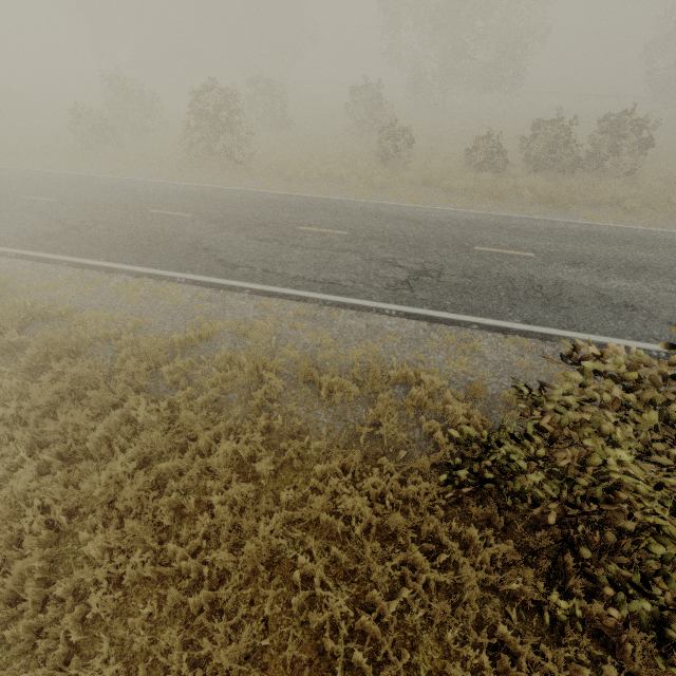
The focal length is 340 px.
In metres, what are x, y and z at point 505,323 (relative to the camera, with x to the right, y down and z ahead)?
(3.95, -0.34, 7.98)

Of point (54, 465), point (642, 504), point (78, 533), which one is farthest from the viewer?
point (54, 465)

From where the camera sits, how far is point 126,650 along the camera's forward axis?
3904 millimetres

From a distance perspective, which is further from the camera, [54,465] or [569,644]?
[54,465]

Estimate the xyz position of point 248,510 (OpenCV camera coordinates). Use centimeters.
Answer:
(-134, 259, 508)

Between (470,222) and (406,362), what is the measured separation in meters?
7.74

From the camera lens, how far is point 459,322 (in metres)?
8.06

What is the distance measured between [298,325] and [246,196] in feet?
28.8

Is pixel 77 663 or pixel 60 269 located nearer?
pixel 77 663

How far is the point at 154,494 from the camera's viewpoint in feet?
16.1

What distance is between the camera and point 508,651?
3.93m

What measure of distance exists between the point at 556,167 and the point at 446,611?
64.3 feet

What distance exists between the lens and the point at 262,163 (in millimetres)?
17141

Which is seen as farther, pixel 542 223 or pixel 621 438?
pixel 542 223

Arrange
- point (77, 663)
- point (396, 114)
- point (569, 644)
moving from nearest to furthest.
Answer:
point (77, 663) < point (569, 644) < point (396, 114)

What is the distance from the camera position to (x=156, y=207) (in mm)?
12922

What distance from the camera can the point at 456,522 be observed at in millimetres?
4988

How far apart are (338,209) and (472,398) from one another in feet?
30.7

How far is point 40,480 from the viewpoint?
16.3 ft

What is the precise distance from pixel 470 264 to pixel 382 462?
6790 mm

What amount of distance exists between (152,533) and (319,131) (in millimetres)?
26776

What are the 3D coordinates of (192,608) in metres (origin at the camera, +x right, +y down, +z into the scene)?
(-1.75, 3.26, 4.07)
